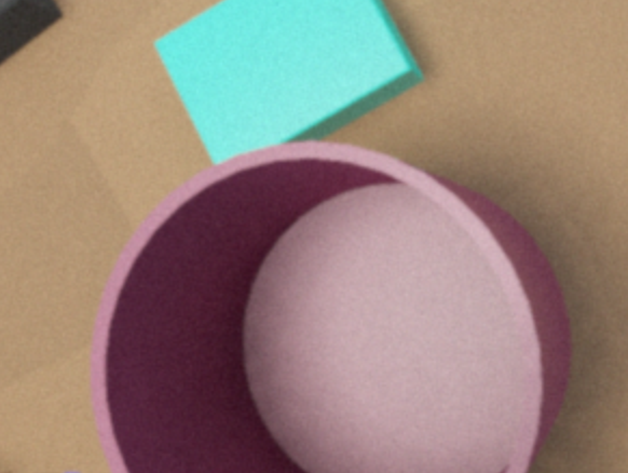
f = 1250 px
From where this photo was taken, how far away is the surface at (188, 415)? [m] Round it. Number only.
0.28
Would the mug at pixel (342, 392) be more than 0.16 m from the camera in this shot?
yes
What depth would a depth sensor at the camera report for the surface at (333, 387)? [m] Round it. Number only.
0.32
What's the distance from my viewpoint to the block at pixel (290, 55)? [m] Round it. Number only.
0.31
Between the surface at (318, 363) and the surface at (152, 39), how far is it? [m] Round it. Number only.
0.10
